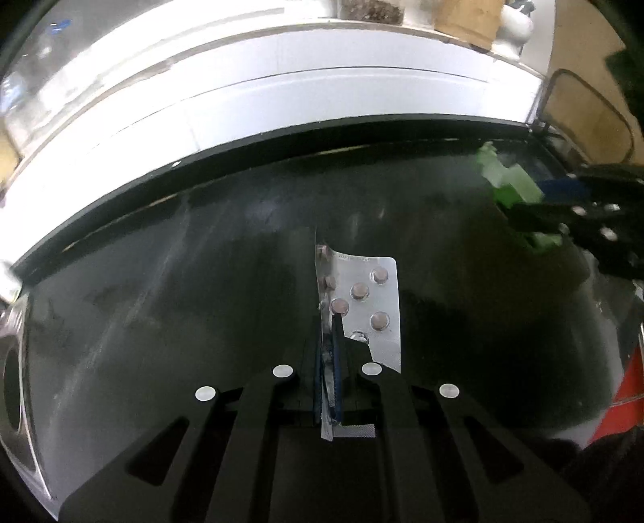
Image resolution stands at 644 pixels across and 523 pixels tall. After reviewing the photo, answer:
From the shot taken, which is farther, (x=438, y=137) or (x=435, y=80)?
(x=438, y=137)

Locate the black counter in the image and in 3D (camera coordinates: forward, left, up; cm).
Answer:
(181, 282), at (21.4, 13.8, -2.1)

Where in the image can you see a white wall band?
(282, 97)

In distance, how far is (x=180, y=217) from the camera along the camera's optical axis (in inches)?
10.07

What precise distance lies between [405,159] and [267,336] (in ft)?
0.900

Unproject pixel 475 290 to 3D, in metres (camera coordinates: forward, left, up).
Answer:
(0.205, -0.148, -0.028)

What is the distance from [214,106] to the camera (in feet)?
0.713

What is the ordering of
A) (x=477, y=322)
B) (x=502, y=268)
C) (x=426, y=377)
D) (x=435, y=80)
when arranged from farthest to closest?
(x=435, y=80) > (x=502, y=268) > (x=477, y=322) > (x=426, y=377)

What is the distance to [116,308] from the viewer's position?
19.7 centimetres

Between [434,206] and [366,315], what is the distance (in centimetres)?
18.8

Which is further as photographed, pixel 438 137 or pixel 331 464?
pixel 438 137

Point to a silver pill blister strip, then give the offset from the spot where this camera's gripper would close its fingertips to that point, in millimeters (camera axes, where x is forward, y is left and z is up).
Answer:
(370,298), offset (6, -27, 14)

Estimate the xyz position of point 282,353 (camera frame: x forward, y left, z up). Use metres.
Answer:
(0.182, 0.032, -0.072)

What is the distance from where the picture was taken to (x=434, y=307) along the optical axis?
198 millimetres

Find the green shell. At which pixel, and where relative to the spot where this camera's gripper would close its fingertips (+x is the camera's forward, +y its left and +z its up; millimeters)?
(511, 185), offset (-17, -117, 81)

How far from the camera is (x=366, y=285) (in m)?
0.138

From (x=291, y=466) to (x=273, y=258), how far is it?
0.595 ft

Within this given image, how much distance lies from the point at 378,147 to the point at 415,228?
0.477 feet

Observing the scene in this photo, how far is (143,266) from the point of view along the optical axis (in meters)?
0.223

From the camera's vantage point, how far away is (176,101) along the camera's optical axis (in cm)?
19.2

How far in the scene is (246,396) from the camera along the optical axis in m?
0.068
